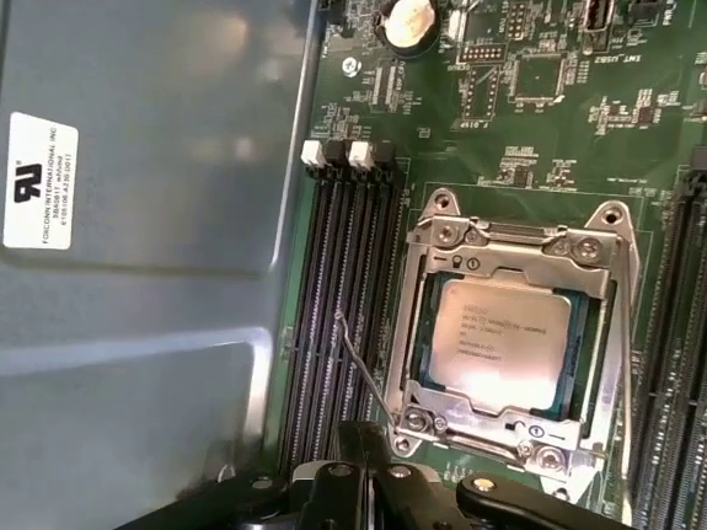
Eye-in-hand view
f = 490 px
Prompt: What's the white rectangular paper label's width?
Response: 1.5 centimetres.

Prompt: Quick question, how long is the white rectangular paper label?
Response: 3.0 centimetres.

